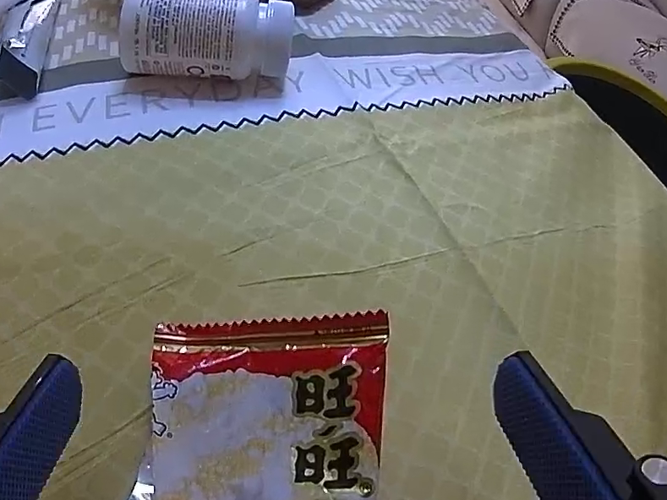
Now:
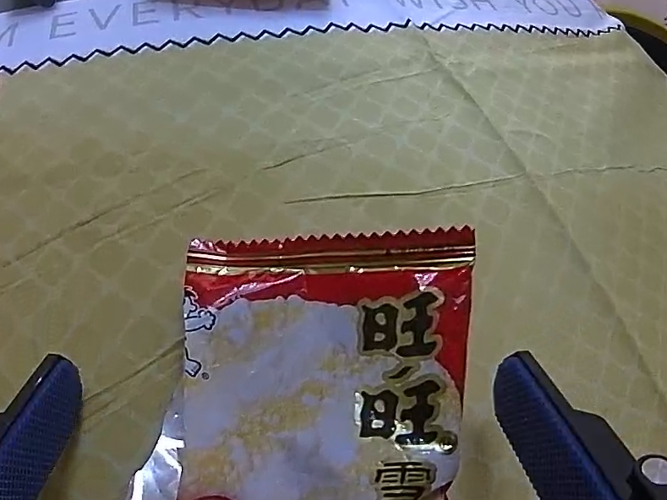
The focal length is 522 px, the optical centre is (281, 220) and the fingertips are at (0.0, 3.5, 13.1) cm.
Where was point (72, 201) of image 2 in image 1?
[57, 287]
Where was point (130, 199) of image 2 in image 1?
[106, 286]
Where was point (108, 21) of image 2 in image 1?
[84, 114]
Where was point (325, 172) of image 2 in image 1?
[274, 257]
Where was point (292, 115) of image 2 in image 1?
[246, 205]
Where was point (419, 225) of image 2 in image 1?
[345, 307]
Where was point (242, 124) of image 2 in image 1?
[202, 215]
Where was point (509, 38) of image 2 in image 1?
[453, 111]
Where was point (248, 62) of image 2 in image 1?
[208, 155]
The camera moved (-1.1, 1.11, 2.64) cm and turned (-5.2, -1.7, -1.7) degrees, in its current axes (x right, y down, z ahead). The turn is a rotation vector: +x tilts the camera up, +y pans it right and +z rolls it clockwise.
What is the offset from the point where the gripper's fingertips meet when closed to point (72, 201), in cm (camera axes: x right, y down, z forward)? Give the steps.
Match in image 1: (57, 287)
Lens distortion: too large to triangulate
Depth by eye ≈ 14.6 cm
Right of the camera ≈ -6.2 cm
Down from the camera ≈ -0.6 cm
Offset = (right, down, depth) - fingertips = (-6.2, -0.6, 14.6) - (0.0, 3.5, 13.1) = (-6.2, -4.1, 1.5) cm
Between the fingers? no
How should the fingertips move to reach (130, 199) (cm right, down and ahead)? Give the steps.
Match in image 1: (106, 286)
Lens distortion: too large to triangulate
Depth by eye ≈ 14.9 cm
Right of the camera = (x - centre x) * depth / focal length = (130 - 281) * 14.9 / 522 = -4.3 cm
Down from the camera = (y - centre y) * depth / focal length = (199 - 220) * 14.9 / 522 = -0.6 cm
Offset = (right, down, depth) - fingertips = (-4.3, -0.6, 14.9) - (0.0, 3.5, 13.1) = (-4.3, -4.1, 1.8) cm
Between the fingers? no
